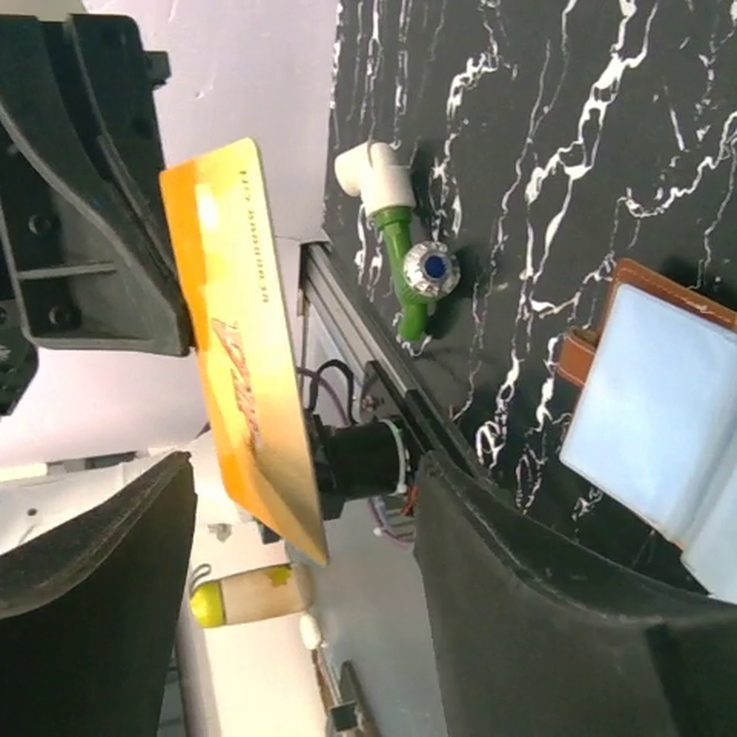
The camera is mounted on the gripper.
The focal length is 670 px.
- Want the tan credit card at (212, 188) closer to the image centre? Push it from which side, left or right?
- Left
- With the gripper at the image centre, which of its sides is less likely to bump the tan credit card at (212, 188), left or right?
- Right
